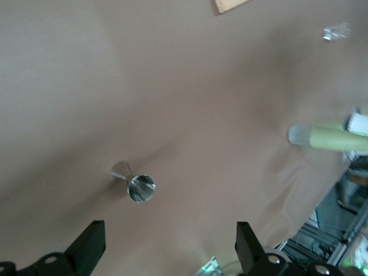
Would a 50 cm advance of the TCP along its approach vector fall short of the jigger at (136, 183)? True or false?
False.
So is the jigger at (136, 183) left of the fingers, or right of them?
left
